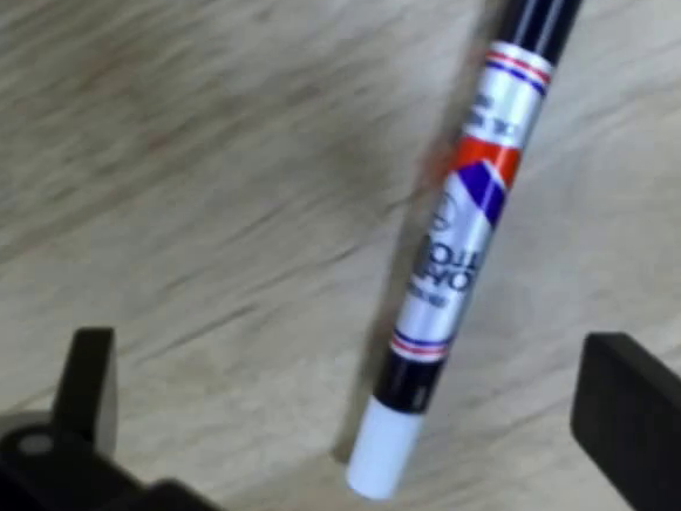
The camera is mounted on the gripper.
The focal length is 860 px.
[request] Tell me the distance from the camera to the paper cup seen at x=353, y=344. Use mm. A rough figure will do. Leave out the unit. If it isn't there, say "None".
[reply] None
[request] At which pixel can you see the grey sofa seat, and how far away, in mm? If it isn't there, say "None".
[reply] None
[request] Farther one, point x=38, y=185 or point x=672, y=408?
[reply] point x=38, y=185
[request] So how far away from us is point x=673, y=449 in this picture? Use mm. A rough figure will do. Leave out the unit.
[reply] 140
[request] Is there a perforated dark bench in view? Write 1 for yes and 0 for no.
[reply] 0
